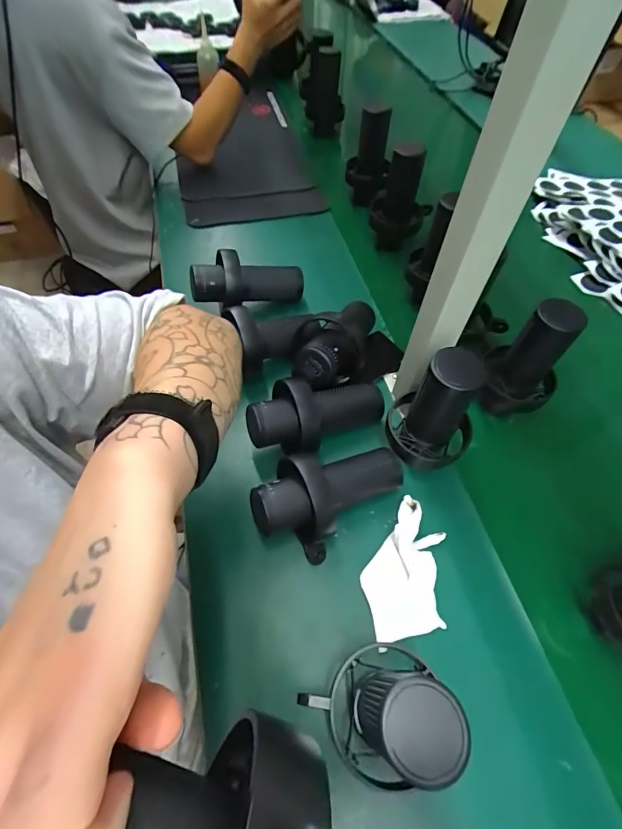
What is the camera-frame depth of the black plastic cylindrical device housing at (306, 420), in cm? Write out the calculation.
Opposite edges: (246, 415), (383, 415)
Actual span across the view ≈ 17.3 cm
Span in the image = 383 − 246 = 137 px
Focal length ≈ 390 px
Distance = focal length × actual span / span in the image = 390 × 17.3 / 137 = 49.2 cm
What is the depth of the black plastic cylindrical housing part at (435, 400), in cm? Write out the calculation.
Opposite edges: (482, 359), (400, 458)
Actual span across the view ≈ 14.3 cm
Span in the image = √((482 − 400)² + (458 − 359)²) = 129 px
Distance = focal length × actual span / span in the image = 390 × 14.3 / 129 = 43.2 cm
